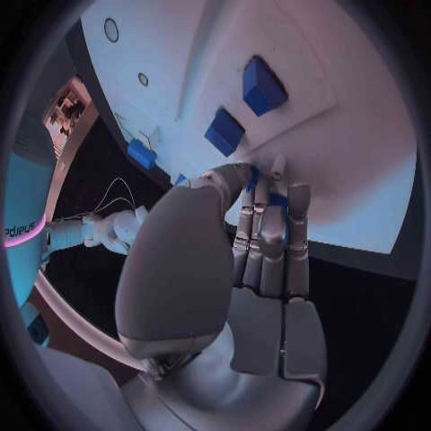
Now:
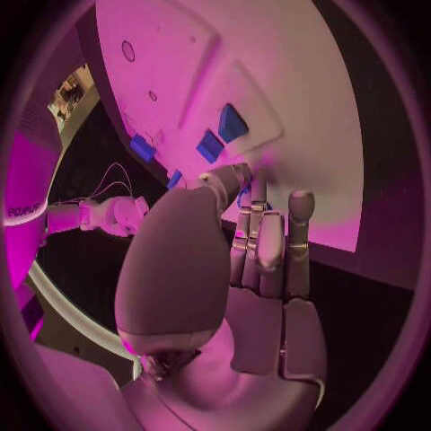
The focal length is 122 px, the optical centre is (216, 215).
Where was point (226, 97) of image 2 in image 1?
[251, 47]
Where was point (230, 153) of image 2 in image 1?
[253, 140]
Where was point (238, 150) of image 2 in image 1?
[266, 133]
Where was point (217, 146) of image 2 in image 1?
[235, 130]
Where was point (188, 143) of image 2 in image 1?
[192, 136]
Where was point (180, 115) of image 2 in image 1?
[179, 96]
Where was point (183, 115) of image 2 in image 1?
[184, 95]
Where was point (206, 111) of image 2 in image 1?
[218, 80]
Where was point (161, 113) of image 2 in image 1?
[155, 101]
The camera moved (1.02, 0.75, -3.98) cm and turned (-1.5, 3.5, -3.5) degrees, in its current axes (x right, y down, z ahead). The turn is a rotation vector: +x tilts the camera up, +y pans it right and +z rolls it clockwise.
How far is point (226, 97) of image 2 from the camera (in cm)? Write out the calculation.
Match in image 1: (251, 47)
Lens distortion: too large to triangulate
Estimated depth: about 7.3 cm
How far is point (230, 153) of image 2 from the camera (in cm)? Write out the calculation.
Match in image 1: (253, 140)
Lens distortion: too large to triangulate
Estimated depth: about 12.0 cm
